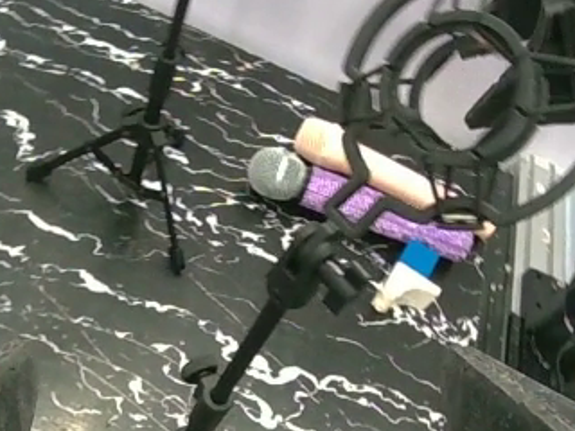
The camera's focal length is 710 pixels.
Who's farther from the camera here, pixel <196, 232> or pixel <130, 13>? Pixel <130, 13>.
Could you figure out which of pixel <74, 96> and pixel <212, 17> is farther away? Pixel <212, 17>.
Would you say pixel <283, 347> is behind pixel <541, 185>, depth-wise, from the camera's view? No.
